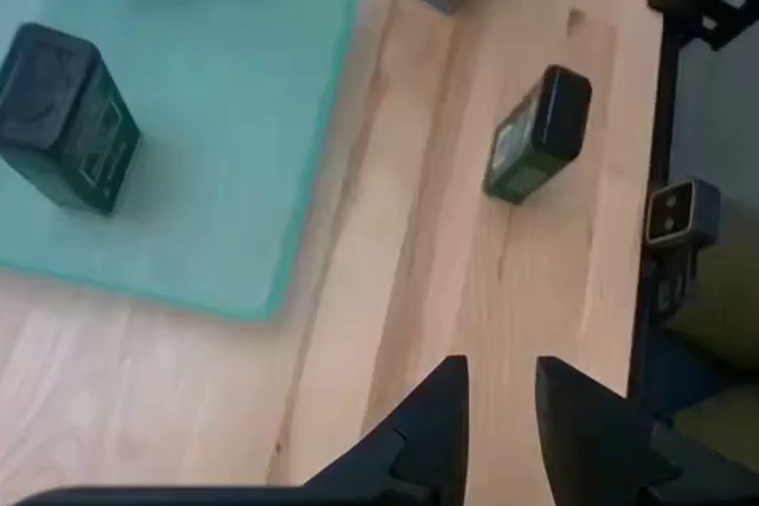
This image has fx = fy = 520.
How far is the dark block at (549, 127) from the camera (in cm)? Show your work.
Physical span ≈ 9.6 cm
Opposite edges: (492, 195), (589, 80)
Span in pixels = √((589 - 492)² + (195 - 80)²) = 150 px
Depth = focal length · physical span / span in pixels = 520 · 9.6 / 150 = 33.3 cm
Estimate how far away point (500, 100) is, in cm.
39.0
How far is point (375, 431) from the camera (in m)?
0.07
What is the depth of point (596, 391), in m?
0.09
